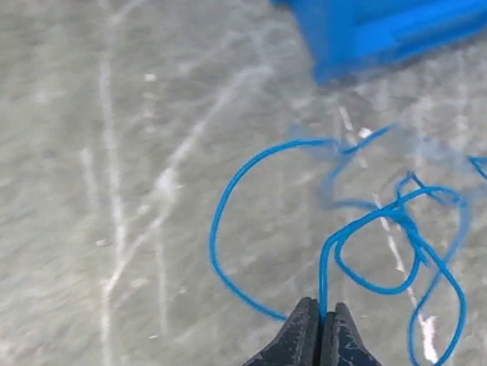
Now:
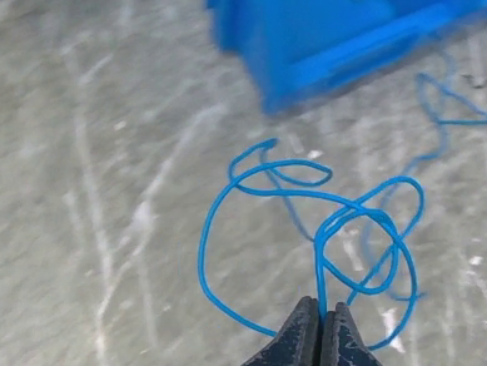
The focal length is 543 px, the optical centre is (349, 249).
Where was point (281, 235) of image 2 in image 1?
[318, 220]
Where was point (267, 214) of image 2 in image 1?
[305, 196]
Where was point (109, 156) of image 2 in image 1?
[135, 111]
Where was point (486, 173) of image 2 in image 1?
out of view
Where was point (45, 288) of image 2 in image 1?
[49, 255]
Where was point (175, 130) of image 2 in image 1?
[212, 90]
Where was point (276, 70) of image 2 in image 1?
[337, 32]
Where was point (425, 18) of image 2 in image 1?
out of view
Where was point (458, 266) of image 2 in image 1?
out of view
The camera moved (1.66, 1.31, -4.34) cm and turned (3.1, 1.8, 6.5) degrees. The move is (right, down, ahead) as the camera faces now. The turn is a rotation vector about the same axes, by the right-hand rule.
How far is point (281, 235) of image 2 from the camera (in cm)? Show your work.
Match in image 1: (318, 220)
Lens distortion: small
With the camera's turn undone = (318, 220) rotated by (-3.1, -1.8, -6.5) degrees = (300, 254)
Parallax in x = 300 - 281 = 19 px
Pixels from centre = 300 - 349 = -49 px
Depth = (focal length * move right - pixels from centre * move ahead) / parallax = (543 * 1.66 - (-49) * (-4.34)) / 19 = (901.38 - 212.66) / 19 = 688.72 / 19 = 36.2 cm
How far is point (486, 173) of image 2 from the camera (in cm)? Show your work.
Match in image 1: out of view, so can't triangulate
Estimated depth: about 42.0 cm
